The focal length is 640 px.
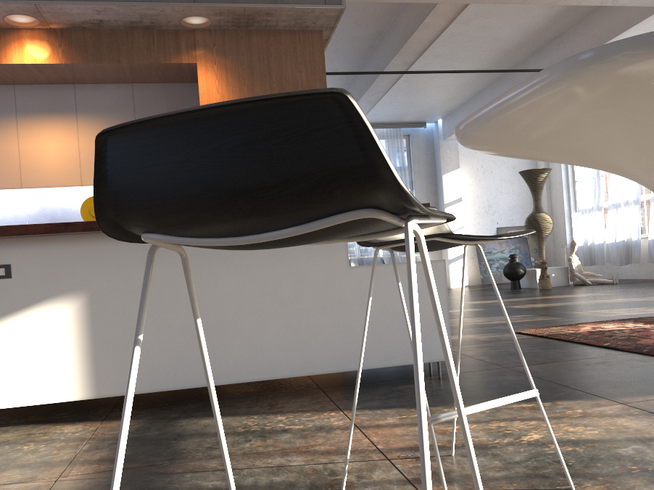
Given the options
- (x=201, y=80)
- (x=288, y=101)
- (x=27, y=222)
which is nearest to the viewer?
(x=288, y=101)

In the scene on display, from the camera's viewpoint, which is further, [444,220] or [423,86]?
[423,86]

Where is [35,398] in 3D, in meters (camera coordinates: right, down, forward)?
(-1.39, 0.73, 3.10)

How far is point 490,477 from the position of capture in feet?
6.12

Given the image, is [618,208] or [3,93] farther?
[618,208]

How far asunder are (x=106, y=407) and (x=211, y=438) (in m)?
1.12

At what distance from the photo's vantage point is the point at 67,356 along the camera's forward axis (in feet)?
10.3

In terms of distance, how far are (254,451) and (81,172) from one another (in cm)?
410

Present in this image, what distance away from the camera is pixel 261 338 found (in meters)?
3.29

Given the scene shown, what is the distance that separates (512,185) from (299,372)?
13577 millimetres

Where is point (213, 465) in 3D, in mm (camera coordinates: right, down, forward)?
(-394, 767, 2222)

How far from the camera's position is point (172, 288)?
10.6ft

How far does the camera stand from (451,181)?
1518 cm

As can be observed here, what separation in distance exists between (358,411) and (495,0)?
5407 mm

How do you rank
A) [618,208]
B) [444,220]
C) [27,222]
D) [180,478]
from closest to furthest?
1. [444,220]
2. [180,478]
3. [27,222]
4. [618,208]

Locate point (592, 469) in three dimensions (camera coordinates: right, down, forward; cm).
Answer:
(79, 67, 186)

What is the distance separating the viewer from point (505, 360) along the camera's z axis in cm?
396

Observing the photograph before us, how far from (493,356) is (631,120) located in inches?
130

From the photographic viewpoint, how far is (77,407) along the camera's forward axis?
11.6ft

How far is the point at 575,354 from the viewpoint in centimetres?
400

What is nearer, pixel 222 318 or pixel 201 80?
pixel 222 318

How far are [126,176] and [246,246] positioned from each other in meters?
0.16

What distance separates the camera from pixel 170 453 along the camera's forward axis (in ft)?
7.97
